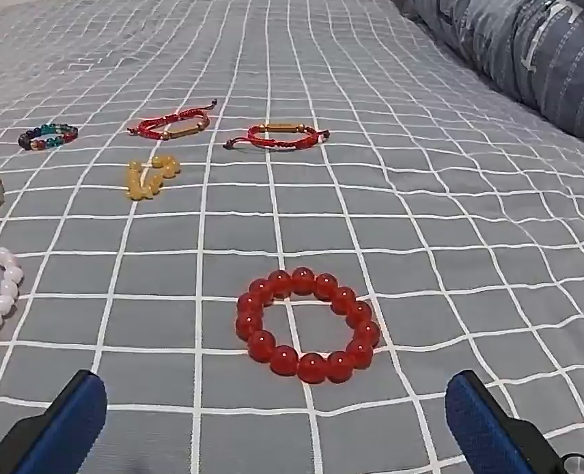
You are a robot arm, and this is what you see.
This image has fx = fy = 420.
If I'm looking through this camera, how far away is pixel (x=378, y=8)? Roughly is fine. 104 cm
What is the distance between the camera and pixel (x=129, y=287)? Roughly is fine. 22 cm
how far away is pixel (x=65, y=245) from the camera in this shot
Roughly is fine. 24 cm
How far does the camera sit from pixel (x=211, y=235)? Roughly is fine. 26 cm
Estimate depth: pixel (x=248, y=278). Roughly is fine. 24 cm
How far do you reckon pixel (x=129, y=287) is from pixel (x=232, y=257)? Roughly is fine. 6 cm
